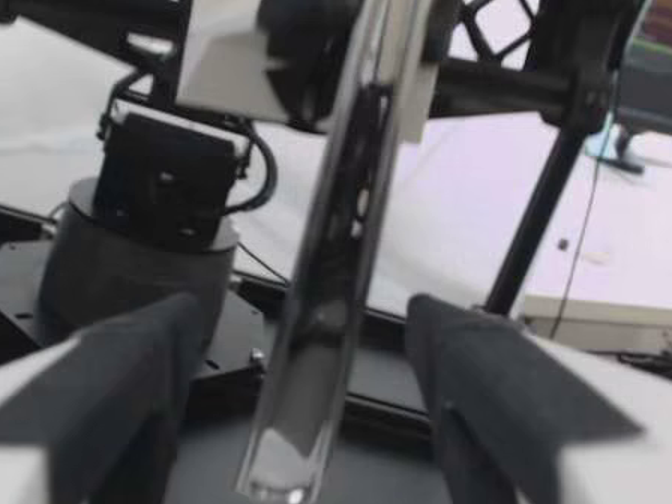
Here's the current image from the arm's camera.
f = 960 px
**Tell me the distance from the viewpoint to the surface at (561, 179). Reply in plain English.**
It's 32.6 inches away.

**Tell me the distance from the viewpoint to the surface at (638, 317). Reply in plain English.**
It's 47.0 inches away.

**Tell me the distance from the viewpoint to the surface at (138, 159). Reply in plain English.**
It's 21.5 inches away.

**Tell me the distance from the viewpoint to the surface at (236, 359). Reply in plain English.**
It's 25.1 inches away.

**Tell me the distance from the viewpoint to the surface at (251, 330). Reply in plain English.**
It's 26.9 inches away.

**Tell me the distance from the viewpoint to the surface at (209, 152). Reply in plain English.**
It's 21.7 inches away.

**what depth is the surface at (186, 227) at
Reply in plain English.**
Looks like 22.5 inches.

